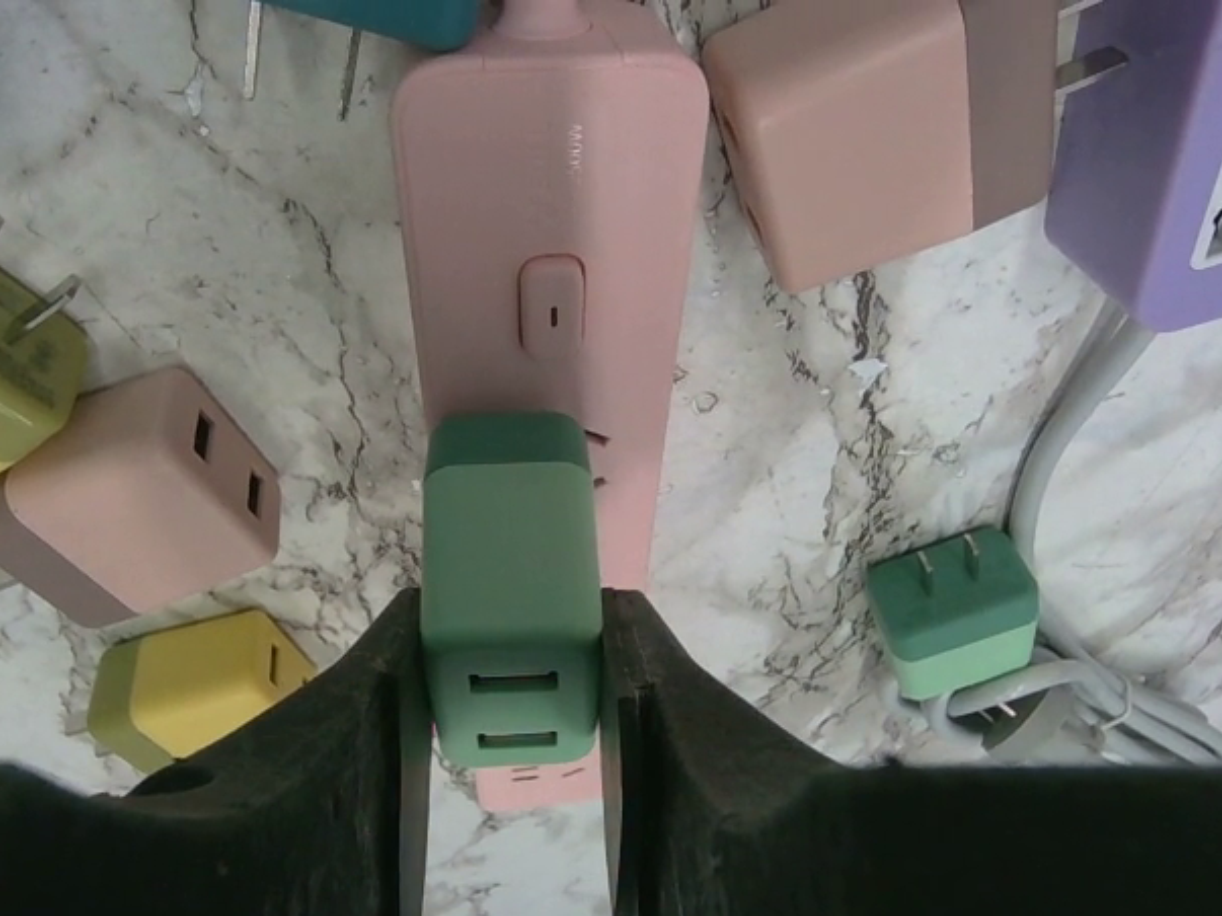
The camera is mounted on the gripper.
Operator: How far is it from the green plug at (x=953, y=596) over to the purple power strip at (x=1150, y=122)? Answer in a sentence.
Robot: The distance separating the green plug at (x=953, y=596) and the purple power strip at (x=1150, y=122) is roughly 5 inches.
Operator: Determine whether the green plug at (x=953, y=596) is wider than 1 inch. (yes/no)
Robot: yes
Operator: Need the farther of the green plug at (x=953, y=596) and the purple power strip from the camera. Answer in a sentence.
Robot: Of the pair the green plug at (x=953, y=596) and the purple power strip, the one farther out is the green plug.
